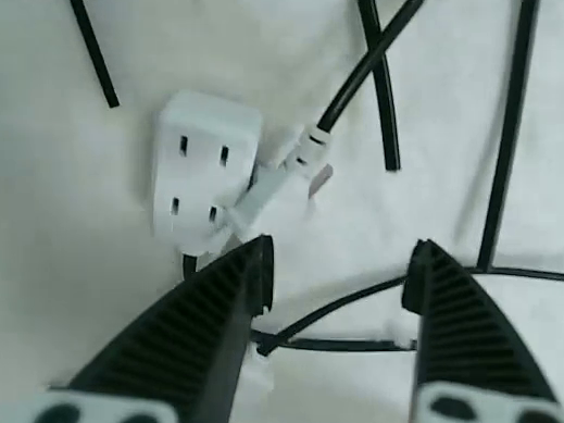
Q1. Could you check if the white tabletop located at (36, 150) is closer to the camera than 8 centimetres? Yes or no?
A1. No

Q2. Looking at this photo, is the point at (285, 297) or the white outlet block located at (203, 165) farther from where the picture was taken?
A2. The point at (285, 297)

Q3. Quick sanity check: the point at (229, 142) more than 8 centimetres out from the camera? Yes or no?
A3. Yes

Q4. What depth does the camera see the white two-prong plug located at (287, 171) at, in centimeters? No need to be exact.
A4. Roughly 16 centimetres

Q5. Does the point at (456, 67) lie farther from the camera than the point at (415, 265)? Yes or no?
A5. Yes

